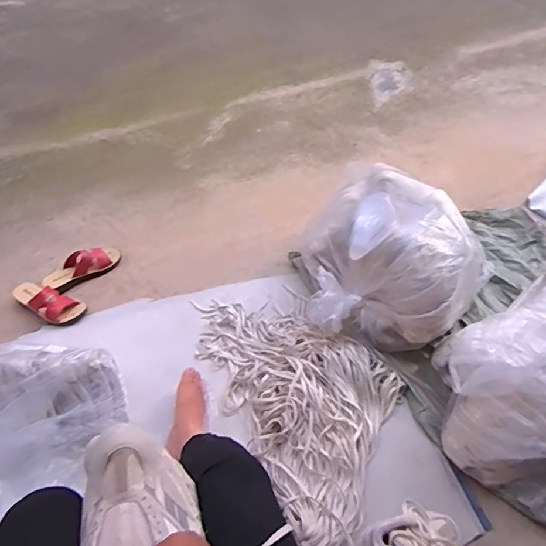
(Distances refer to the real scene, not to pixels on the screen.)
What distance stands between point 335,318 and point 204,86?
1584 mm

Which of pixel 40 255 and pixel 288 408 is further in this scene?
pixel 40 255

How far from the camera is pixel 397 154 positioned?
1747 millimetres

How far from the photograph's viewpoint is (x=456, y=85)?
2.09 m

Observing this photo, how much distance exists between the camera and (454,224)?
1.07 meters

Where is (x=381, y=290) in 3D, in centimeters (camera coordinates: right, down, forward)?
(25.4, 4.0, 104.1)

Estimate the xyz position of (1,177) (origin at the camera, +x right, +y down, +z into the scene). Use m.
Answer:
(-1.027, -0.363, 1.684)

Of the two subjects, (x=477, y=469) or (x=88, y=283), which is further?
(x=88, y=283)

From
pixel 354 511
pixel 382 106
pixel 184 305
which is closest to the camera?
pixel 354 511

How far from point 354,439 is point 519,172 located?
122.8 cm

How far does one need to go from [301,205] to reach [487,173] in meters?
0.72

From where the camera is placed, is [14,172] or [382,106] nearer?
[14,172]

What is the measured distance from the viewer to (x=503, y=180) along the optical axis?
1599 millimetres

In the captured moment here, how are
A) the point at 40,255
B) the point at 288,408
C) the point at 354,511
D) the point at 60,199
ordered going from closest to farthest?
the point at 354,511
the point at 288,408
the point at 40,255
the point at 60,199

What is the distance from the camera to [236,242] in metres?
1.40

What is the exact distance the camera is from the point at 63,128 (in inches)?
74.67

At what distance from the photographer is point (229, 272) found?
1336 mm

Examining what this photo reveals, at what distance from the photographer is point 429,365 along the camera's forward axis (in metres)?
1.09

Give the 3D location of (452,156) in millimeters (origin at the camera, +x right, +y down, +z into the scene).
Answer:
(695, -452, 1720)

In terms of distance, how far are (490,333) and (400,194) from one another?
0.42 metres

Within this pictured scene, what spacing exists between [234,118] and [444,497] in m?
1.62

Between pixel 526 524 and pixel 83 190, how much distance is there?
5.235 feet

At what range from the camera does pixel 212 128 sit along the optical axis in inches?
74.96
